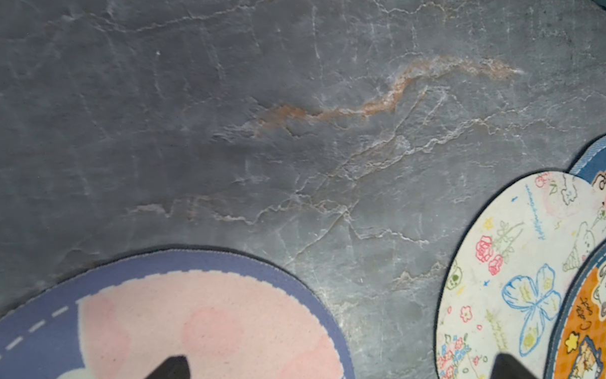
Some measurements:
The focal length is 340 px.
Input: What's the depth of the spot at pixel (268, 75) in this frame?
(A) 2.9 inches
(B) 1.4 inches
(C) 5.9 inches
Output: (C) 5.9 inches
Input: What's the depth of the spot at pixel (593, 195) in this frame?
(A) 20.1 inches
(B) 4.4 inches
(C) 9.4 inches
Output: (C) 9.4 inches
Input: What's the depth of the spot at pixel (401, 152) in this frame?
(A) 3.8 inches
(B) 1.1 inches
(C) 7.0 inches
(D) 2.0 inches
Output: (C) 7.0 inches
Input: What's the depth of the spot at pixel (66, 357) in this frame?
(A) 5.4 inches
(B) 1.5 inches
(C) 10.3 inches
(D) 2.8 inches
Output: (A) 5.4 inches
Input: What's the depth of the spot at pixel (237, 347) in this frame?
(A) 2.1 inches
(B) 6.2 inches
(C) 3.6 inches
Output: (B) 6.2 inches
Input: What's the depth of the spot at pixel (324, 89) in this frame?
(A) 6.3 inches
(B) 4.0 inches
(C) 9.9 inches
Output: (A) 6.3 inches
